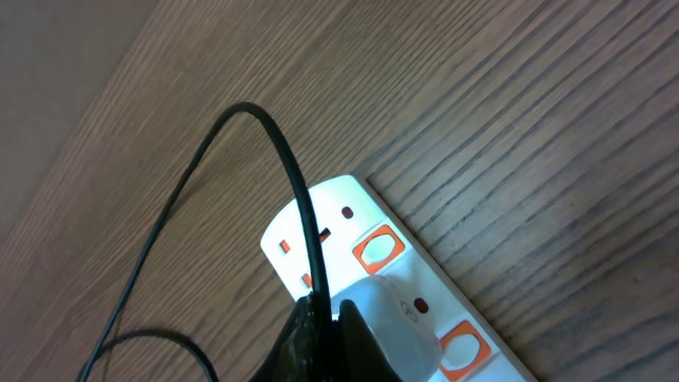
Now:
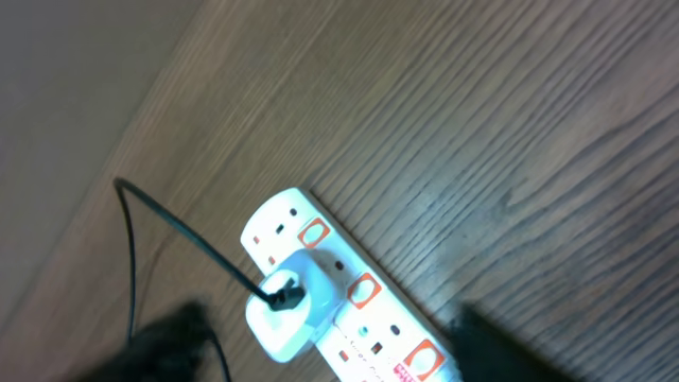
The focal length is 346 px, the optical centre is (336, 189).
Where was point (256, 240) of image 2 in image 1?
[284, 246]
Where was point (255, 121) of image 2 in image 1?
[288, 73]
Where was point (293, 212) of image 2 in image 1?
[347, 213]
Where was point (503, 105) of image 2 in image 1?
out of view
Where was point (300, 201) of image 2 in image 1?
[359, 196]
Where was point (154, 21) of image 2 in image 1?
out of view
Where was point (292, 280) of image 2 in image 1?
hidden
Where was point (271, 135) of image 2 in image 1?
[311, 94]
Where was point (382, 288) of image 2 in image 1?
[492, 349]
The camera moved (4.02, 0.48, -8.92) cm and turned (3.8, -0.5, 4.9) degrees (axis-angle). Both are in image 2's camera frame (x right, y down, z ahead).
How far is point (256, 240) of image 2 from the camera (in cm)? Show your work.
Match in image 1: (284, 246)
Lens distortion: small
Without the rotation = (284, 246) rotated by (-3.8, 0.5, -4.9) degrees = (292, 274)
Shift in x = 292 − 256 = 36 px
Pixels from centre = 292 − 336 = -44 px
Depth = (focal length × move right − pixels from centre × move ahead) / shift = (346 × 4.02 − (-44) × (-8.92)) / 36 = (1390.92 − 392.48) / 36 = 998.44 / 36 = 27.7 cm
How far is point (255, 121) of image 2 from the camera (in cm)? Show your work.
Match in image 1: (288, 73)
Lens distortion: small
Without the rotation = (288, 73) rotated by (-3.8, 0.5, -4.9) degrees = (283, 102)
Shift in x = 283 − 255 = 28 px
Pixels from centre = 283 − 336 = -53 px
Depth = (focal length × move right − pixels from centre × move ahead) / shift = (346 × 4.02 − (-53) × (-8.92)) / 28 = (1390.92 − 472.76) / 28 = 918.16 / 28 = 32.8 cm
